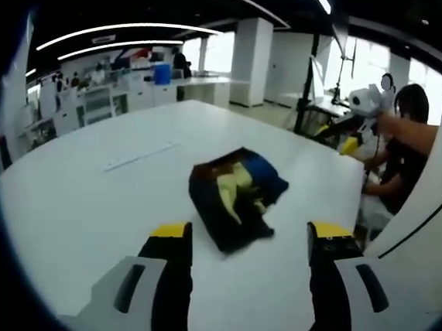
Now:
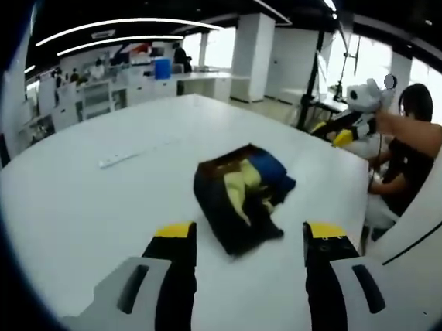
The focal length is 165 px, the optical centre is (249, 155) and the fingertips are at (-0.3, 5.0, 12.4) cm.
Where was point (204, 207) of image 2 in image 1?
[199, 208]
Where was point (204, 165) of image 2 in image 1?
[199, 167]
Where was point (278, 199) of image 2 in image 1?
[270, 200]
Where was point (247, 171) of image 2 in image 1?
[239, 173]
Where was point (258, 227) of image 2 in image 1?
[249, 226]
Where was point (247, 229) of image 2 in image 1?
[238, 228]
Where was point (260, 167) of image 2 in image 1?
[252, 169]
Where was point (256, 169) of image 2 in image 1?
[248, 171]
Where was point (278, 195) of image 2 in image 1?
[270, 196]
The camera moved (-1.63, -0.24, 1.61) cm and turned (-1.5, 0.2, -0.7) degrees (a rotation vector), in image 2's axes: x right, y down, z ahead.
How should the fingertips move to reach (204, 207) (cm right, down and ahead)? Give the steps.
Match in image 1: (199, 208)
Lens distortion: small
Without the rotation = (199, 208) rotated by (1.5, -0.2, 0.7) degrees = (198, 203)
Parallax in x = 198 − 204 = -6 px, too small to triangulate
Depth by eye ≈ 23.1 cm
Right of the camera ≈ -6.7 cm
Down from the camera ≈ 7.9 cm
Offset = (right, down, depth) − fingertips = (-6.7, 7.9, 23.1) − (-0.3, 5.0, 12.4) = (-6.4, 2.9, 10.7) cm
Is that point where the fingertips would close? no
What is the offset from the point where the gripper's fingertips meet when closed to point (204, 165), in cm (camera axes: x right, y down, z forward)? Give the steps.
Match in image 1: (199, 167)
Lens distortion: small
Without the rotation = (199, 167) rotated by (1.5, -0.2, 0.7) degrees = (198, 162)
Parallax in x = 198 − 204 = -6 px, too small to triangulate
Depth by eye ≈ 26.9 cm
Right of the camera ≈ -7.5 cm
Down from the camera ≈ 1.7 cm
Offset = (right, down, depth) − fingertips = (-7.5, 1.7, 26.9) − (-0.3, 5.0, 12.4) = (-7.2, -3.3, 14.5) cm
Is that point where the fingertips would close? no
